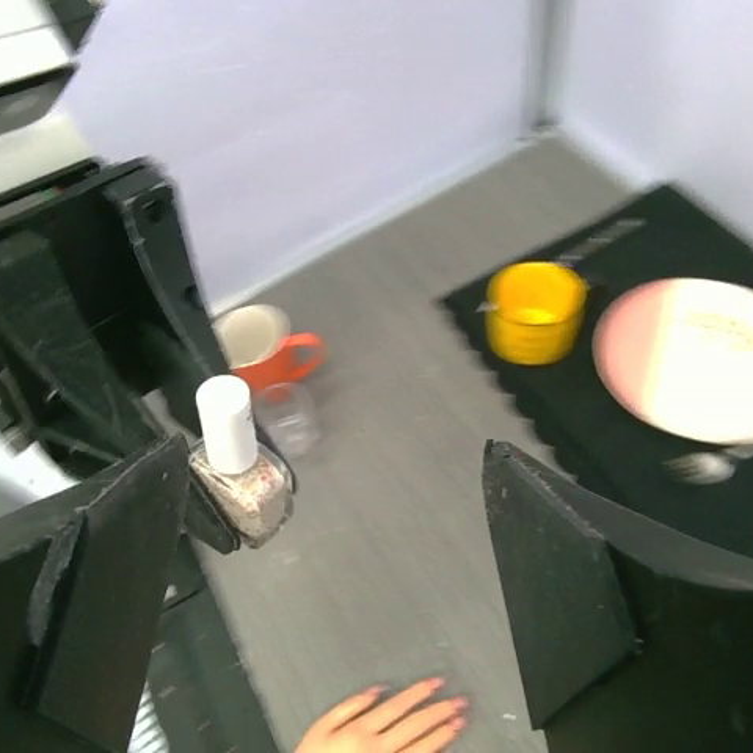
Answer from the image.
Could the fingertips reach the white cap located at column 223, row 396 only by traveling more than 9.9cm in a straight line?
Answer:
no
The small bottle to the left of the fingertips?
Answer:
yes
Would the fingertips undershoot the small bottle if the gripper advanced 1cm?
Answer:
yes
